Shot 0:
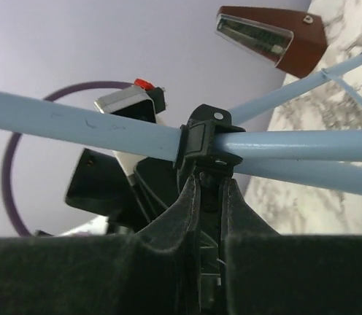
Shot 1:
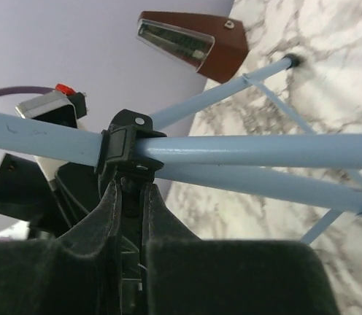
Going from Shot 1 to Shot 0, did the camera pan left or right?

left

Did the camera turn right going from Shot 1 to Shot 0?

no

